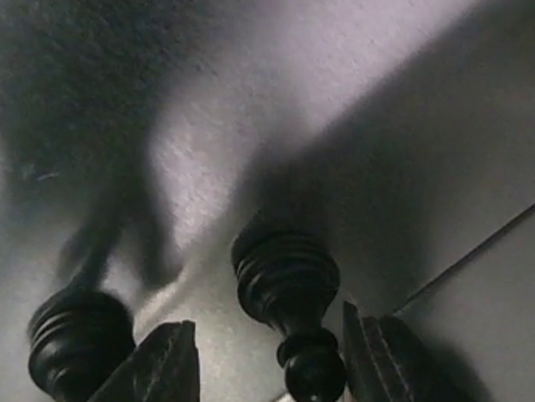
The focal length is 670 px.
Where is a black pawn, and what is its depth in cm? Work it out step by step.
Location: (289, 277)
Endpoints: (283, 228), (295, 400)
Size in the image = √((295 − 283)² + (400 − 228)²) = 172 px
Actual size ≈ 2.5 cm
Depth = focal length × actual size ÷ size in the image = 670 × 2.5 ÷ 172 = 9.7 cm
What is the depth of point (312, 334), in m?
0.094
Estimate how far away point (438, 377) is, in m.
0.072
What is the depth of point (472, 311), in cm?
10.9
